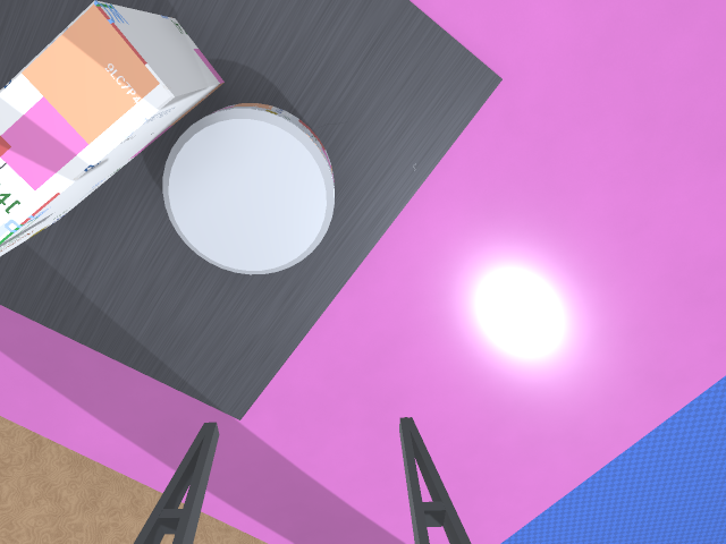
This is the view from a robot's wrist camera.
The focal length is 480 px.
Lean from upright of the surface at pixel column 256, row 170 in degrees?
90 degrees.
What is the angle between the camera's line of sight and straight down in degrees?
25 degrees.
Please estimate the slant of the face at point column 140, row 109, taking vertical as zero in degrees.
90 degrees.
